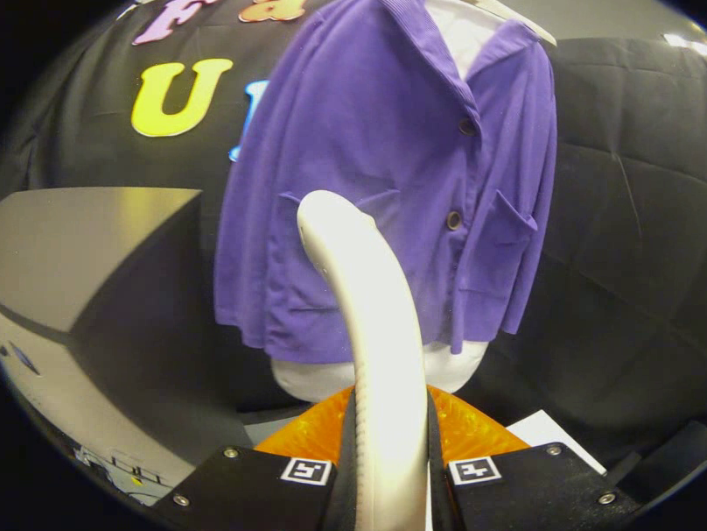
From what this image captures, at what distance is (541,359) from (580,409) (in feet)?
0.63

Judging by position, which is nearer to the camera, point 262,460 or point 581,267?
point 262,460

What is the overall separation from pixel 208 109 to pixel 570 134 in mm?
782

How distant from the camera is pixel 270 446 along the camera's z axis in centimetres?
7.9

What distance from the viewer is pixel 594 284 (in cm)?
42.4

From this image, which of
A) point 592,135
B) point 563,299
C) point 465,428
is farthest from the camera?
point 563,299

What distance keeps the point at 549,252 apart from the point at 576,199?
150mm

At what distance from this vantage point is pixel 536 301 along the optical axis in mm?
556

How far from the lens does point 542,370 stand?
54.2cm

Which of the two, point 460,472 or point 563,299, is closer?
point 460,472

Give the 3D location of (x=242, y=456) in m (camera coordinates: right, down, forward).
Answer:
(-0.036, 0.065, 0.063)

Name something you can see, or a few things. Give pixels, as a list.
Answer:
- black quilted cloth wall (663, 204)
- pale grey desk (77, 247)
- white form (466, 33)
- white sheet (554, 433)
- garment steamer (374, 351)
- purple jacket (383, 186)

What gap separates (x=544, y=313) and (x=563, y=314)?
51 mm

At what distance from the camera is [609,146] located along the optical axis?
33.9 centimetres

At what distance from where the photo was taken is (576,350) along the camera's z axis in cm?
46.1

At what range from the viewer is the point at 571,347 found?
0.47m

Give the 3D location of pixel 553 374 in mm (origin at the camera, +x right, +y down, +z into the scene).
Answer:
(462, 301, 511)

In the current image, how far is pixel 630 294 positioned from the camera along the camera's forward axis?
1.146ft
